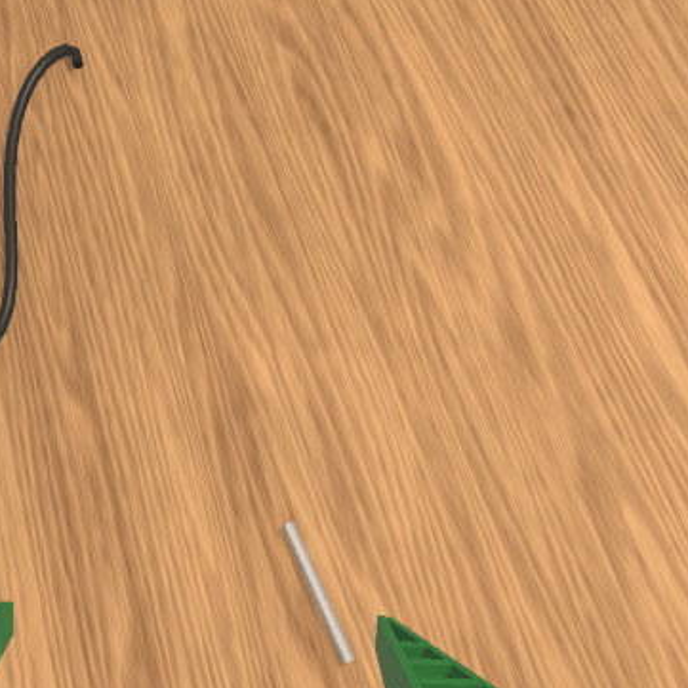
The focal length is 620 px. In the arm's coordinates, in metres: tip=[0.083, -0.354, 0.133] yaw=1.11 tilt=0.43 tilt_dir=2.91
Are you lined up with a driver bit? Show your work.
Driver bit: pixel (319, 593)
Where the gripper would land: (241, 593)
Offset right in the image: about 0.027 m
Offset up in the image: about 0.001 m
Image right, in the arm's axes = (cos(yaw), sin(yaw)) = (cos(1.11), sin(1.11)) = (0.445, 0.896)
Image up, in the arm's axes = (-sin(yaw), cos(yaw)) = (-0.896, 0.445)
Move = offset right * image right + offset up * image up = 0.027 * (0.445, 0.896) + 0.001 * (-0.896, 0.445) = (0.011, 0.025) m
New position = tip + move = (0.083, -0.354) + (0.011, 0.025) = (0.094, -0.329) m
Distance to move = sqrt(0.011^2 + 0.025^2) = 0.027 m
Lined up (within 0.02 m)? 0.027 >= 0.02, so no
